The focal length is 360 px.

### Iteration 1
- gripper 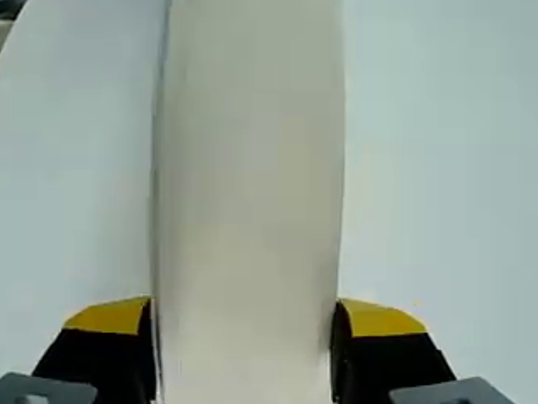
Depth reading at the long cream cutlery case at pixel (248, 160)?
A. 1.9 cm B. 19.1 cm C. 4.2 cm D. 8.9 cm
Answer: D
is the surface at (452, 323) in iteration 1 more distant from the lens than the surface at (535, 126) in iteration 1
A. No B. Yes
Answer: A
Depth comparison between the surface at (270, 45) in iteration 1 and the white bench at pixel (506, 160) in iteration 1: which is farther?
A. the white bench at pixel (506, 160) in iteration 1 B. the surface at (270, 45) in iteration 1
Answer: A

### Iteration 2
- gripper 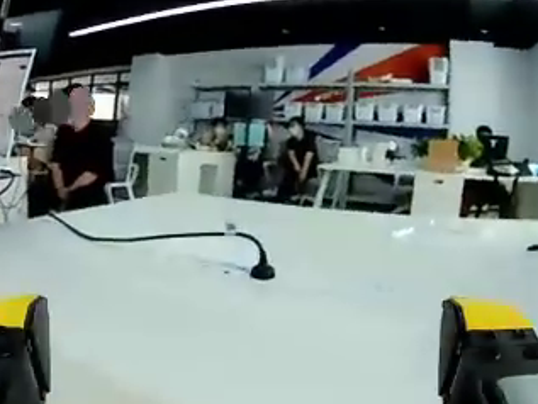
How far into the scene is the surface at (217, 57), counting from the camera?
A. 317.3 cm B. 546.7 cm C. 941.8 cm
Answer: B
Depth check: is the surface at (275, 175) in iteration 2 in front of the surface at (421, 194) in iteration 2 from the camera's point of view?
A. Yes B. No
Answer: B
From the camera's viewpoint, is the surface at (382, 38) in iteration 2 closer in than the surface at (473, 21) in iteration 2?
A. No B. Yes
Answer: A
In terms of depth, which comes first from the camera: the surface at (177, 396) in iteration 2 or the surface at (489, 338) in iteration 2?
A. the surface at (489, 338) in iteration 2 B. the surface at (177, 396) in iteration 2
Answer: A
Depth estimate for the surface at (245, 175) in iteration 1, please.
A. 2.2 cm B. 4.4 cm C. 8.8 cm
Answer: C
